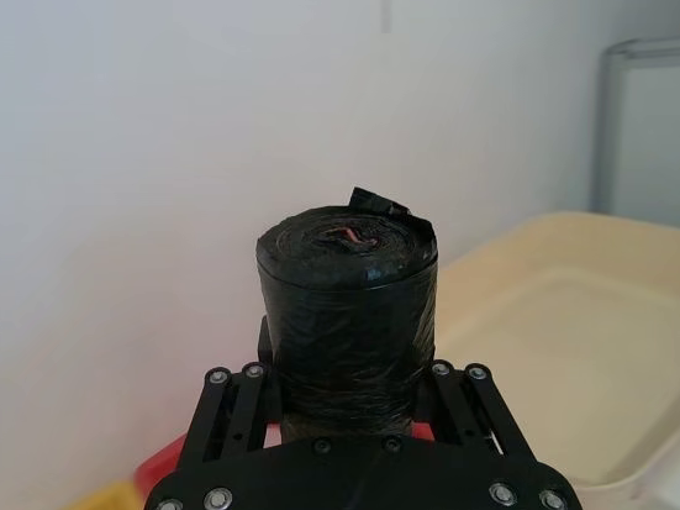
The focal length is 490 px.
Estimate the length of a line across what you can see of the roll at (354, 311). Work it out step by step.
Real size ≈ 5.2 cm
Opposite edges: (265, 316), (434, 307)
Size in the image = √((434 - 265)² + (316 - 307)²) = 169 px
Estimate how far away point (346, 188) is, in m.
0.486
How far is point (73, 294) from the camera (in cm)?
34.7
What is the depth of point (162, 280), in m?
0.387
